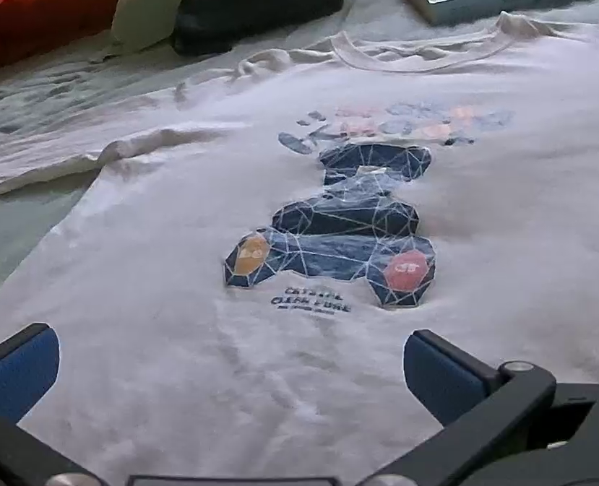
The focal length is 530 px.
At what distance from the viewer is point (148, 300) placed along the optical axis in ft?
0.861

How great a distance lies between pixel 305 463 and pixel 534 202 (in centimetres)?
16.1

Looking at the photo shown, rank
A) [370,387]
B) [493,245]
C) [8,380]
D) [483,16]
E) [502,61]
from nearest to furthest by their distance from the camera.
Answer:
[8,380] < [370,387] < [493,245] < [502,61] < [483,16]

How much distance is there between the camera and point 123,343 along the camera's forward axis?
0.794 feet

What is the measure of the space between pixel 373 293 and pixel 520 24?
302 millimetres

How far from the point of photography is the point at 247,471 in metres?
0.178

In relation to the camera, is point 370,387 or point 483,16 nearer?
point 370,387

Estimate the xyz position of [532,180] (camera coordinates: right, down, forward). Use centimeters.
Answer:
(12.0, -3.0, 25.6)

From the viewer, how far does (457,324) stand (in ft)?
0.677

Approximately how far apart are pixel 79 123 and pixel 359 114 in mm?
307

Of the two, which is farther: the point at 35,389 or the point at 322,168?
the point at 322,168

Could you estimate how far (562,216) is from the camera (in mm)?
232

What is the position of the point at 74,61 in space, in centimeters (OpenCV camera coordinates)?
(-35.0, -28.6, 76.1)

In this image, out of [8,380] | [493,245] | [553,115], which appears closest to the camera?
[8,380]

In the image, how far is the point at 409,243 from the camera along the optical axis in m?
0.251

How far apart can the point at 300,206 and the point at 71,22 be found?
80.6 cm

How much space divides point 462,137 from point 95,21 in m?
0.800

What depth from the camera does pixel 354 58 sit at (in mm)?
438

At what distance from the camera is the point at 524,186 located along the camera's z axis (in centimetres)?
25.4

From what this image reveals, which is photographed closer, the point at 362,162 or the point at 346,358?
the point at 346,358

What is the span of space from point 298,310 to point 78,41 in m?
0.849

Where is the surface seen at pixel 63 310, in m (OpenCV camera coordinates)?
(-0.126, 0.038, 0.271)

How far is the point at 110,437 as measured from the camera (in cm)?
20.1
